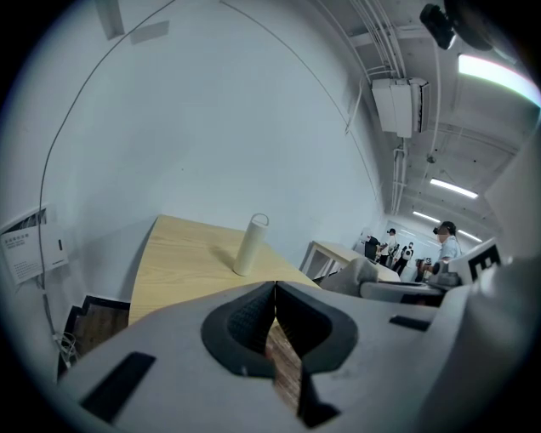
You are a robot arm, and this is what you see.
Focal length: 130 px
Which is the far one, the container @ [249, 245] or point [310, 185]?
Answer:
point [310, 185]
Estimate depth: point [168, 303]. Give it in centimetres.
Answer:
18.8 cm
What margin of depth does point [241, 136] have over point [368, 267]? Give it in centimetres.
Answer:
47.5 cm
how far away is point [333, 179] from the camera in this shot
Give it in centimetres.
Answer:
126.2 cm
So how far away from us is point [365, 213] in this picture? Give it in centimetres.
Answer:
240.0 cm
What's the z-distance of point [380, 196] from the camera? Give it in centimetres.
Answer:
297.5 cm
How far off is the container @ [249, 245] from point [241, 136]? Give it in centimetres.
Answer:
59.2 cm
